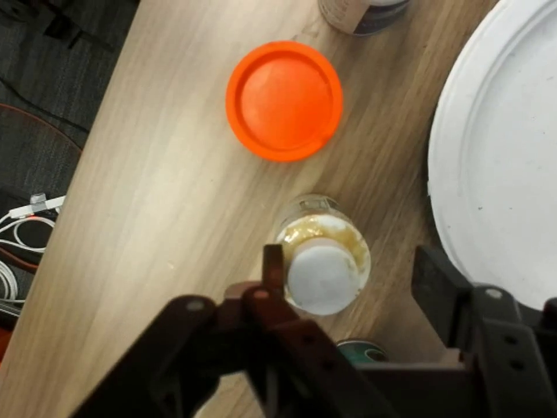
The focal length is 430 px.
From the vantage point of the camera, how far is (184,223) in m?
0.25

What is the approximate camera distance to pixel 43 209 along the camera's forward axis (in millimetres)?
1374

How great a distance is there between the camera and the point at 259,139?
18.9 centimetres

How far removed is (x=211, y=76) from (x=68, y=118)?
4.248 feet

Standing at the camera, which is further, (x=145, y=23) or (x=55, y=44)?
(x=55, y=44)

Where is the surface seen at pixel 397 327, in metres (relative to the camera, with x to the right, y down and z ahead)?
(0.071, 0.072, 0.257)

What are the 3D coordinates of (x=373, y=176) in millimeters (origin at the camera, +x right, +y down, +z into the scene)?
(54, -18, 242)

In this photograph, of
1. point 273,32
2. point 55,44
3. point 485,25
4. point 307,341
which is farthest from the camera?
point 55,44

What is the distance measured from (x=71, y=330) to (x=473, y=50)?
0.28 m

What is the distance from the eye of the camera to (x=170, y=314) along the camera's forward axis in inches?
4.40

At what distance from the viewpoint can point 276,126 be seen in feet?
0.62

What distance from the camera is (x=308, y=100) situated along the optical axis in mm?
185

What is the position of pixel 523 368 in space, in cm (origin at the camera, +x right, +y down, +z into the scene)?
(5.0, 3.3, 8.7)

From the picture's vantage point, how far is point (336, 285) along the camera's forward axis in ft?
0.51

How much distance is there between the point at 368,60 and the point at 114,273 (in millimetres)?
193

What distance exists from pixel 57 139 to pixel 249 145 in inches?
54.46

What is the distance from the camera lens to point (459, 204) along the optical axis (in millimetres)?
224

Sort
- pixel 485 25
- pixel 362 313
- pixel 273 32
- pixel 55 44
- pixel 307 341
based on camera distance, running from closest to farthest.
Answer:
pixel 307 341 → pixel 485 25 → pixel 273 32 → pixel 362 313 → pixel 55 44

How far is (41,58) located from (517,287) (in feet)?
4.81

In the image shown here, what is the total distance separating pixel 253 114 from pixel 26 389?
23.7 cm

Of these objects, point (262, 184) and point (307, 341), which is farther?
point (262, 184)

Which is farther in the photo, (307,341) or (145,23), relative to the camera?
(145,23)

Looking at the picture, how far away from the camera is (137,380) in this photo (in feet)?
0.29
